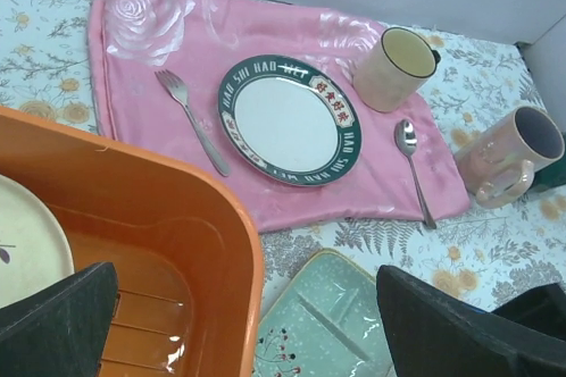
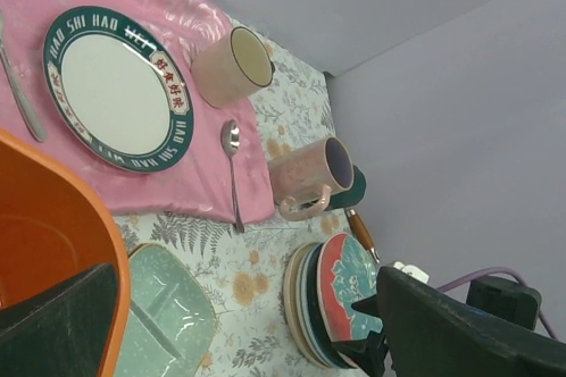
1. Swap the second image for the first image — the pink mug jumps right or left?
Right
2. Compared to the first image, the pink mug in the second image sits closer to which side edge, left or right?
Left
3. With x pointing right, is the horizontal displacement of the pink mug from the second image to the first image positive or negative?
Positive
